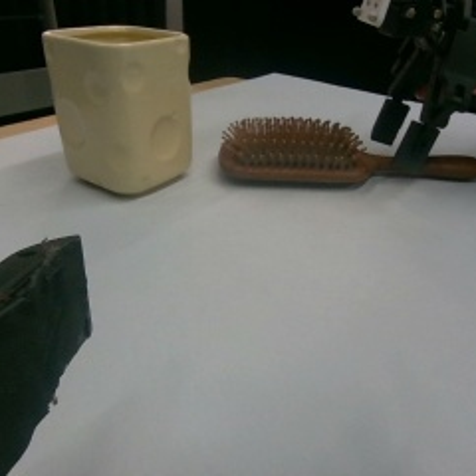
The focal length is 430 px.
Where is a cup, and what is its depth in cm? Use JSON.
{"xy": [118, 66], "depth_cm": 27.6}
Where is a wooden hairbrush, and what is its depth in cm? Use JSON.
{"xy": [278, 149], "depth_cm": 35.1}
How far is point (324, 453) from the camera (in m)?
0.17
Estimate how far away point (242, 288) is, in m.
0.25
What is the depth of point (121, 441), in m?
0.17
